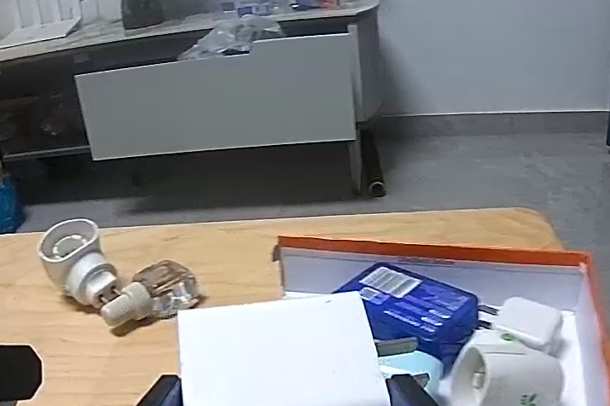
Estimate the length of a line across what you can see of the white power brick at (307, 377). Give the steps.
Physical span ≈ 4.0 cm
Edge pixels: (183, 394), (379, 368)
Span in the image = √((379 − 183)² + (394 − 368)²) = 198 px
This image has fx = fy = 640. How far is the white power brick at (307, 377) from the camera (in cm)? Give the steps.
Distance from the camera = focal length × physical span / span in the image = 640 × 4.0 / 198 = 12.9 cm
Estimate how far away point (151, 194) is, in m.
1.556
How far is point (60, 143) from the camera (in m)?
1.459
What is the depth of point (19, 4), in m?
1.526
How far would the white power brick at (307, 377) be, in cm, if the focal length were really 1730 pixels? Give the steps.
Distance from the camera = focal length × physical span / span in the image = 1730 × 4.0 / 198 = 34.9 cm
